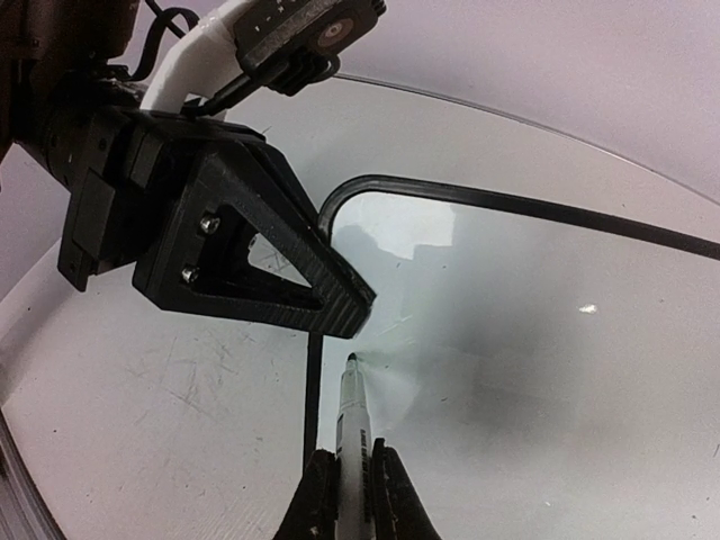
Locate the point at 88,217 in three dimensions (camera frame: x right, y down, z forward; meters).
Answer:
(-0.083, -0.017, 0.103)

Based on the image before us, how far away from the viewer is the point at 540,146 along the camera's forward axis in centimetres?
44.3

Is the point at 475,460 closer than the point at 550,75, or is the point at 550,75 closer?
the point at 475,460

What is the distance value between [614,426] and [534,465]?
0.04m

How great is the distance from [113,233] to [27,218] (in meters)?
0.50

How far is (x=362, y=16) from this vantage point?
0.397ft

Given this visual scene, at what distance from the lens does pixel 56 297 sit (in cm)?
38.9

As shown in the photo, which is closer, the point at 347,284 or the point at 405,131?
the point at 347,284

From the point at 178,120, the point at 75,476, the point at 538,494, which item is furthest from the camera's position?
the point at 75,476

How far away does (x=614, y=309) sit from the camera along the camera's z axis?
0.11m

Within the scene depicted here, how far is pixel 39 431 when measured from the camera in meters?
0.28

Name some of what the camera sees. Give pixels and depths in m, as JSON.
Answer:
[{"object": "white marker pen", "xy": [353, 410], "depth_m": 0.108}]

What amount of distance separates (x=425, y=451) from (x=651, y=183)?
46.3 cm

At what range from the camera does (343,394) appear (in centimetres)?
12.1

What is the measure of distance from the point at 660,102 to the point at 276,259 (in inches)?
20.53

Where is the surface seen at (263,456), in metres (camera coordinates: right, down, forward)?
(-0.065, 0.136, 0.261)

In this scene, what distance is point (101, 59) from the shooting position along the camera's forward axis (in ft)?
0.42

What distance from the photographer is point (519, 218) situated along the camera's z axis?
0.11 meters
